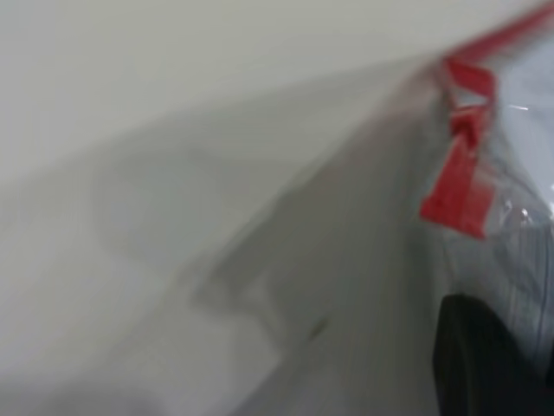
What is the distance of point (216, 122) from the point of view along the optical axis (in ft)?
0.487

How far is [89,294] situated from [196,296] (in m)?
0.025

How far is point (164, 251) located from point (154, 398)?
33 mm

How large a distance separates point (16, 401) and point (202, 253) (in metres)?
0.051

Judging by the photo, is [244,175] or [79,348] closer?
[79,348]

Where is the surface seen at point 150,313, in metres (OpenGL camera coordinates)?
(-0.031, -0.023, -0.123)

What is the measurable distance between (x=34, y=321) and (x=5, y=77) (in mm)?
55

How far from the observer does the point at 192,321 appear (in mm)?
128

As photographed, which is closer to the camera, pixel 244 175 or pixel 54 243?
pixel 54 243

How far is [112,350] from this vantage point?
0.119m

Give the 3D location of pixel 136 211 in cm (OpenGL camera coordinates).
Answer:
(-3.6, 0.1, -12.9)

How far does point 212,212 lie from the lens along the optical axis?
0.457ft

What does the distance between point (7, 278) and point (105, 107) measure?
4.9 cm

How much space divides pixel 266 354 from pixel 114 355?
0.037 m

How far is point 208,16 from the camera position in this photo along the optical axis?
0.528ft

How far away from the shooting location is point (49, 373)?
0.365 ft

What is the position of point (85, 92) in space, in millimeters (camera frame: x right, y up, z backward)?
(-49, 31, -134)

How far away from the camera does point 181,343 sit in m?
0.125

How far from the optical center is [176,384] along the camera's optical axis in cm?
12.1

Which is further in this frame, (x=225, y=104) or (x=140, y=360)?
(x=225, y=104)

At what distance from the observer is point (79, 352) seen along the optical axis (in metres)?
0.114
